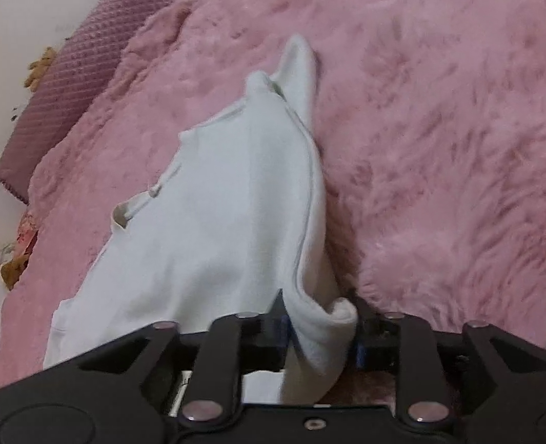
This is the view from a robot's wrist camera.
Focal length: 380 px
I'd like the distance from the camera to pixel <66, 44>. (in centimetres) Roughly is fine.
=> approx. 168 centimetres
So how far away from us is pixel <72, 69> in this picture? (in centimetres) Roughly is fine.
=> approx. 174 centimetres
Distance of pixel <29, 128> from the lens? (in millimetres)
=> approx. 1641 millimetres
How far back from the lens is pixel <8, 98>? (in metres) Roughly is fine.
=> approx. 1.82 metres
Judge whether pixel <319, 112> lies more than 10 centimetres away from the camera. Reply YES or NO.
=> YES
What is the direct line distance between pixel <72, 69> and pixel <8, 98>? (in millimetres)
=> approx. 542 millimetres
